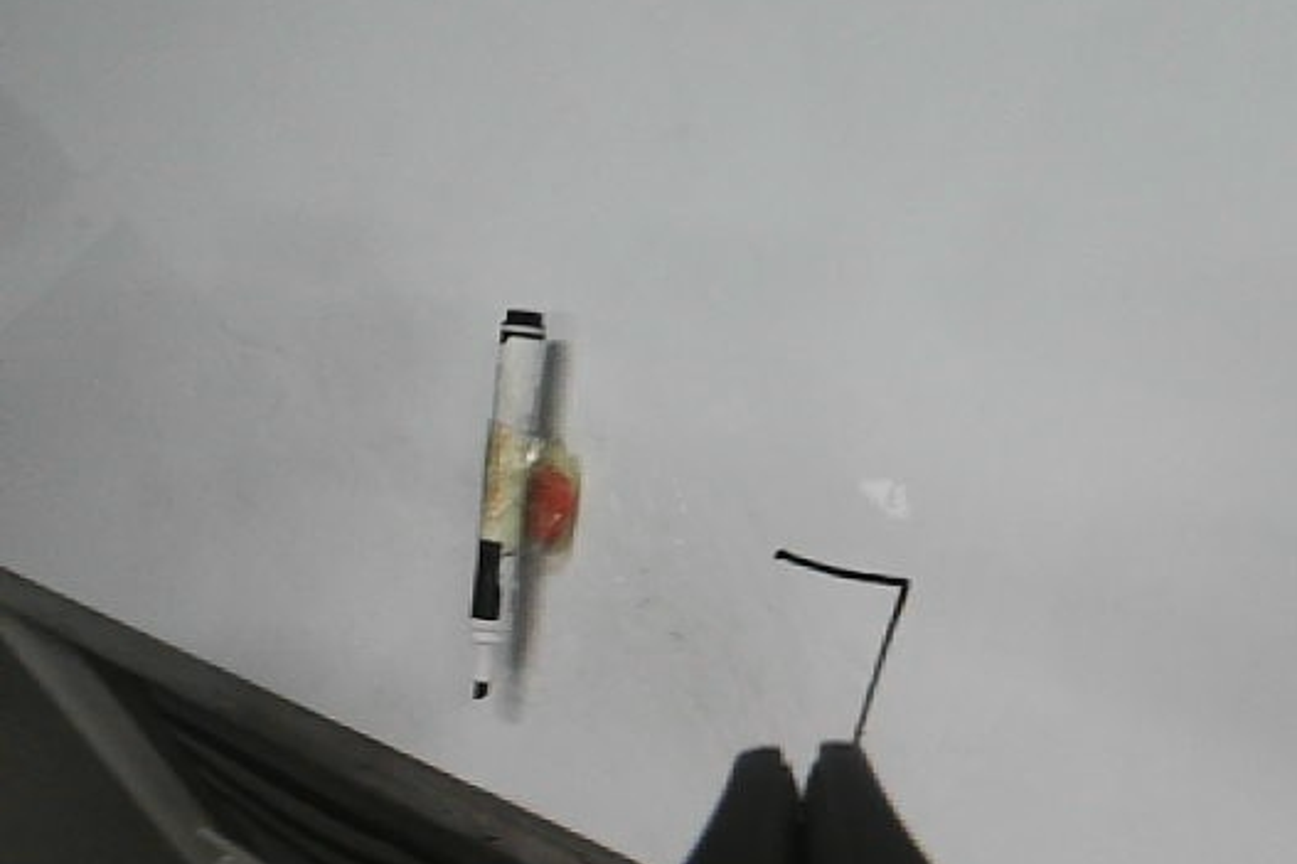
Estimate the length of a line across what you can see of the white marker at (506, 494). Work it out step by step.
Actual size ≈ 13.8 cm
Endpoints: (483, 696), (528, 312)
Size in the image = √((528 − 483)² + (696 − 312)²) = 387 px
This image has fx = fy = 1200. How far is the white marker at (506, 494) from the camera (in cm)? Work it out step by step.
Depth = focal length × actual size ÷ size in the image = 1200 × 13.8 ÷ 387 = 42.8 cm
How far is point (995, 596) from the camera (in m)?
0.341
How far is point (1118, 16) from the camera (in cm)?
31.8
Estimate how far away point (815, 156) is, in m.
0.374
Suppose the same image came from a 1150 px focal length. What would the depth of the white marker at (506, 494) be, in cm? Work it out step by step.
Depth = focal length × actual size ÷ size in the image = 1150 × 13.8 ÷ 387 = 41.0 cm
